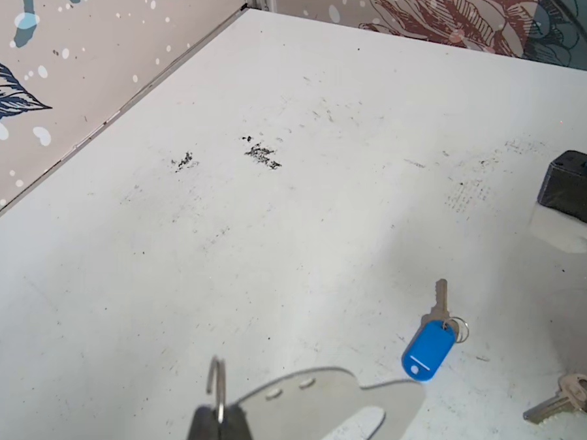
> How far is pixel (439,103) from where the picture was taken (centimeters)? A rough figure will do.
Around 54cm.
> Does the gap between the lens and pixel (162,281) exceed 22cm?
Yes.
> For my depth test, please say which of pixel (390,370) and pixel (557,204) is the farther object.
Pixel (390,370).
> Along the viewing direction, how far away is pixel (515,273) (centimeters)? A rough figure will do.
Around 40cm.
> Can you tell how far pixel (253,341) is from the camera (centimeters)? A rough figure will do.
Around 37cm.
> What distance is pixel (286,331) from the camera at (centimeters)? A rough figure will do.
Around 37cm.
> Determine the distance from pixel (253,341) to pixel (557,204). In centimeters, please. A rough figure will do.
Around 22cm.
